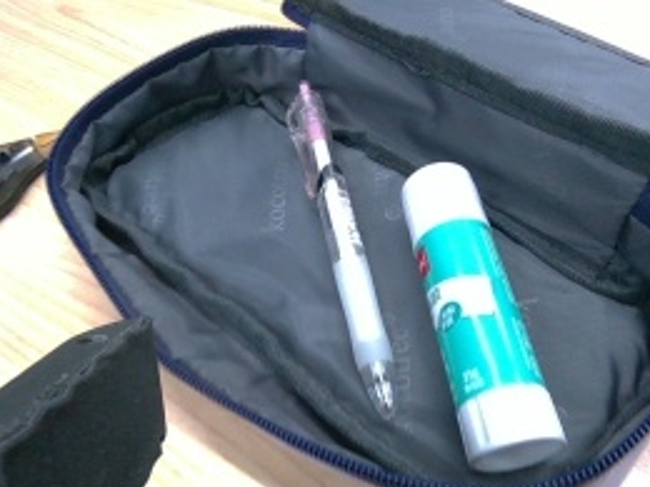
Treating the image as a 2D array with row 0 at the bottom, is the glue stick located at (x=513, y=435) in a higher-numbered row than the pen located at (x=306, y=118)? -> no
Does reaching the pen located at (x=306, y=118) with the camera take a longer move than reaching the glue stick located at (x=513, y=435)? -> yes
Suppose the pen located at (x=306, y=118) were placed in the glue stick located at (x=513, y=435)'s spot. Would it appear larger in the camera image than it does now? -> yes
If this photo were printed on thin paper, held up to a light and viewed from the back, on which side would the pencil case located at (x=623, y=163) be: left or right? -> left
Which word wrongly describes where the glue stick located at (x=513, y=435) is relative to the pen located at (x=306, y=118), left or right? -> left
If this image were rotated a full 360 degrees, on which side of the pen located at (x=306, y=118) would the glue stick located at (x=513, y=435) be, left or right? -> right
